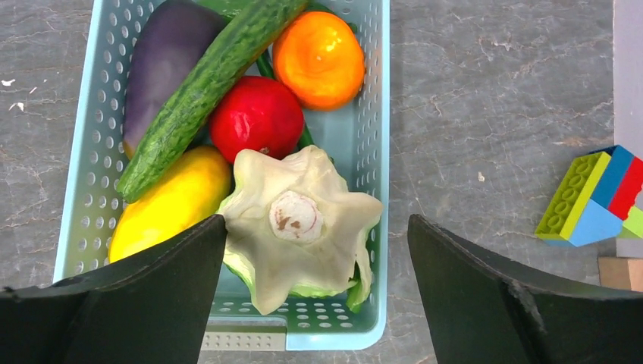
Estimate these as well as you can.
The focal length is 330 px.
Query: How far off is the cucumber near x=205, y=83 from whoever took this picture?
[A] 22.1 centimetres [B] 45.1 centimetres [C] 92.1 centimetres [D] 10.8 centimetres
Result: [A]
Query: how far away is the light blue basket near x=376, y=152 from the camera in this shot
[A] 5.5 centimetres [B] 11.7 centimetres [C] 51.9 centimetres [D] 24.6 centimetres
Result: [D]
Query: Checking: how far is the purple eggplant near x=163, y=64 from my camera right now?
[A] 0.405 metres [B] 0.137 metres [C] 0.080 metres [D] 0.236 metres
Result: [D]
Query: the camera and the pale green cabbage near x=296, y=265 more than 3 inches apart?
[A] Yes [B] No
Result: [A]
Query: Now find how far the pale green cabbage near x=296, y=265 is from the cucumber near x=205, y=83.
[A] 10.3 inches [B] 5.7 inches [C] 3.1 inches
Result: [B]
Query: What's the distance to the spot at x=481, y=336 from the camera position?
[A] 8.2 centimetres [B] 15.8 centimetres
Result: [A]
